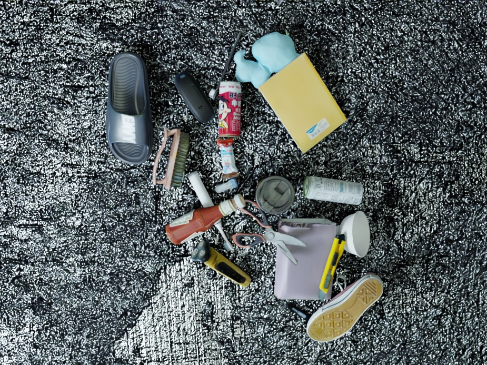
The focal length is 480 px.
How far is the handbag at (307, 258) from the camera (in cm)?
122.4
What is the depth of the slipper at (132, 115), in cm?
113.8
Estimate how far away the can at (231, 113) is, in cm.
118.2
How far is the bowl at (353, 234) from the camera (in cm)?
124.5
